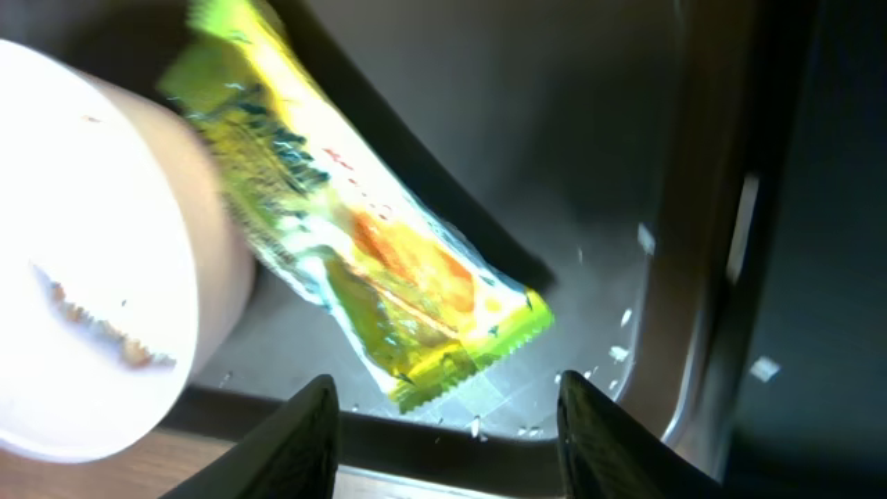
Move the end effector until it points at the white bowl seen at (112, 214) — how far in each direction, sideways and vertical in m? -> Left 0.12 m / up 0.02 m
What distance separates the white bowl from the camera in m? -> About 0.16 m
